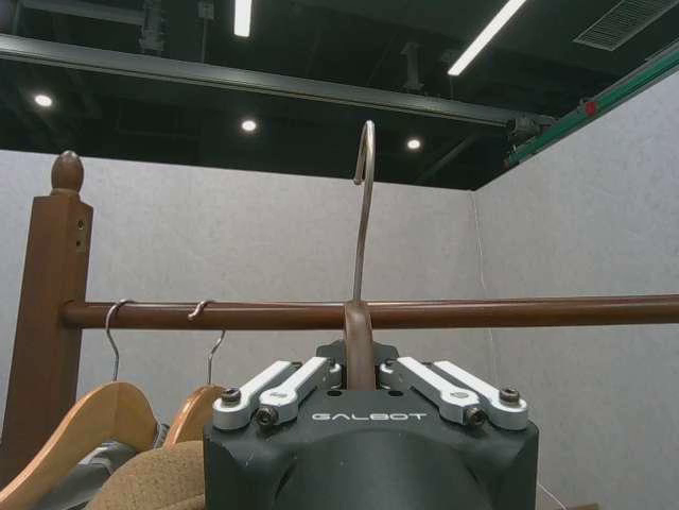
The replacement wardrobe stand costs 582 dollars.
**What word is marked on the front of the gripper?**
GALBOT

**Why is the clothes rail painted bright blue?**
It isn't blue; it's brown.

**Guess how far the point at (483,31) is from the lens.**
About 3.14 m.

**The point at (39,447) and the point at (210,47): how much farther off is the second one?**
About 3.85 m.

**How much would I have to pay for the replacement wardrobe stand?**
582 dollars

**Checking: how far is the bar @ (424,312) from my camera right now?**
About 0.35 m.

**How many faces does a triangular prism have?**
Five

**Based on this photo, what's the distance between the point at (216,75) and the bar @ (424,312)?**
About 3.57 m.

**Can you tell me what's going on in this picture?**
A dark robotic gripper holds a hanger with a metal hook up near a wooden clothes rack, where other hangers already hang, in a room with pale walls and a dark ceiling.

